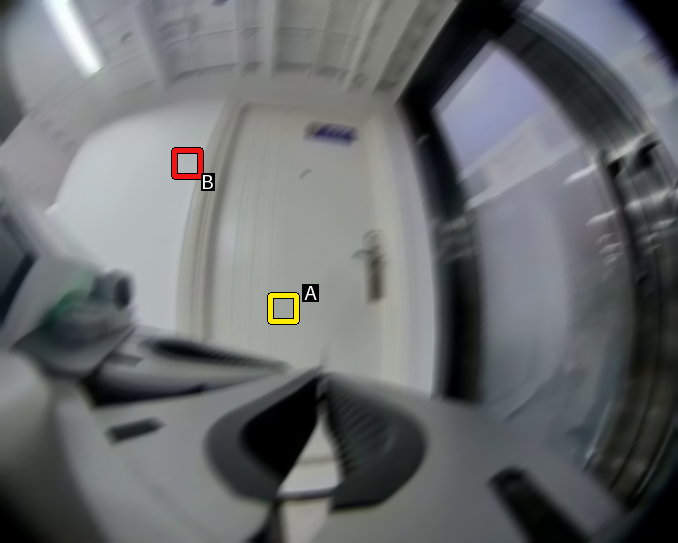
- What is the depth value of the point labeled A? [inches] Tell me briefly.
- Estimated at 28.5 inches.
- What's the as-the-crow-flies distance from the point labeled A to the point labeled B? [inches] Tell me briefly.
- Roughly 33.7 inches.
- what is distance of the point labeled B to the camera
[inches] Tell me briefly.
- That's 25.4 inches.
